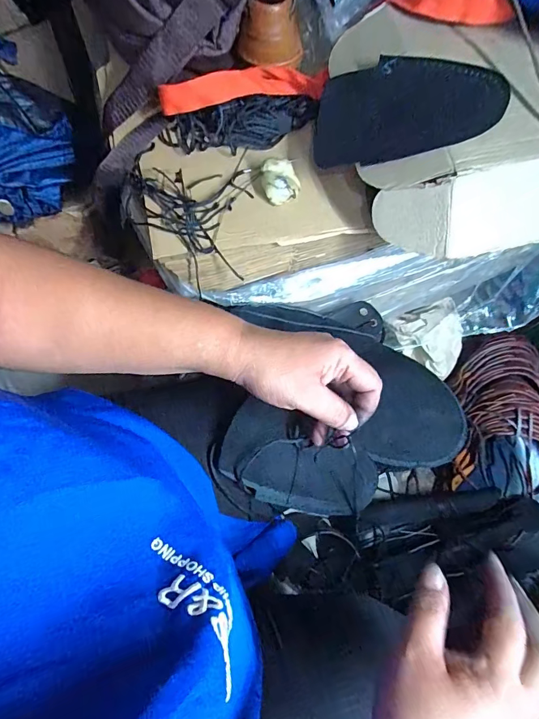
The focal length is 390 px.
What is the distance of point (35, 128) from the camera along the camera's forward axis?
1.423ft

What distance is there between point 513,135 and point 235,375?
28.3cm

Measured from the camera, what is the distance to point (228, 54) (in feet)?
1.256

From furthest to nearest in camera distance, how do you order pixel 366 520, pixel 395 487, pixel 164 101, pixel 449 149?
pixel 395 487
pixel 366 520
pixel 164 101
pixel 449 149

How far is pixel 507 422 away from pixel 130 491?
2.239ft

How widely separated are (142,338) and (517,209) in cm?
31.9

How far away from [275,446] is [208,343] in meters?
0.124

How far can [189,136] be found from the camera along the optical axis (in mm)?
394

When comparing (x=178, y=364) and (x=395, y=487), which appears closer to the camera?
(x=178, y=364)

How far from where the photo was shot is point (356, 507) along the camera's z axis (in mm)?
376

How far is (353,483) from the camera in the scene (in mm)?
370

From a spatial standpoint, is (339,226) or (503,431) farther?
(503,431)

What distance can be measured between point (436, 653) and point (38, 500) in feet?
0.772

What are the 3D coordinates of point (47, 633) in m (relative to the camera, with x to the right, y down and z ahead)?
(-0.084, 0.103, 0.147)

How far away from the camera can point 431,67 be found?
33.0 centimetres

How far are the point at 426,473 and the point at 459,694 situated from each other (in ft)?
1.900

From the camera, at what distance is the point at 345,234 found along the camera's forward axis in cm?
38.7

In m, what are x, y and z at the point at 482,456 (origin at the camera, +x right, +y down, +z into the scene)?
(0.384, 0.175, 0.706)

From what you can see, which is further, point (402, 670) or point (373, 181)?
point (373, 181)

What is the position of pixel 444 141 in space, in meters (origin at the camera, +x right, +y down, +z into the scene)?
(0.140, -0.175, 0.315)

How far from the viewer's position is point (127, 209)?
39.6cm

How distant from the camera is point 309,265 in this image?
1.363ft

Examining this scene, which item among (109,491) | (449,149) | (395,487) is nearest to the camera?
(109,491)
